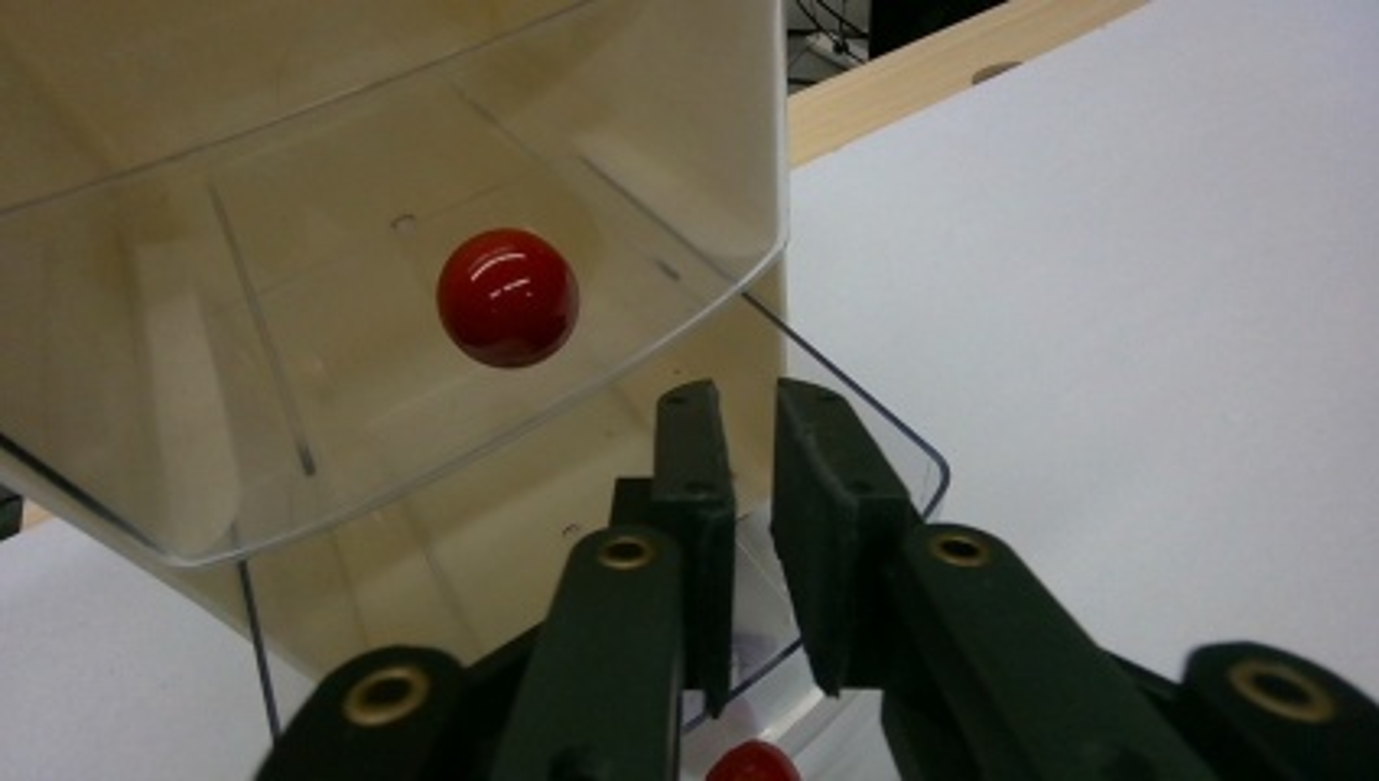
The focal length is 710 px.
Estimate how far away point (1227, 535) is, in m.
0.203
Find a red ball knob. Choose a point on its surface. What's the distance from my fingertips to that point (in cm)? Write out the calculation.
Where the fingertips would meet: pixel (749, 437), depth ≈ 11.4 cm
Red ball knob: pixel (505, 294), depth ≈ 8.6 cm
Forward = object depth - fingertip depth = 8.6 - 11.4 = -2.8 cm
Right of the fingertips ≈ -3.2 cm
Down from the fingertips ≈ -1.9 cm
Straight-line distance = √(forward² + right² + down²) = √((-2.8)² + (-3.2)² + (-1.9)²) = 4.7 cm
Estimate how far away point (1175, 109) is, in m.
0.354
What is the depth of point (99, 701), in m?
0.208
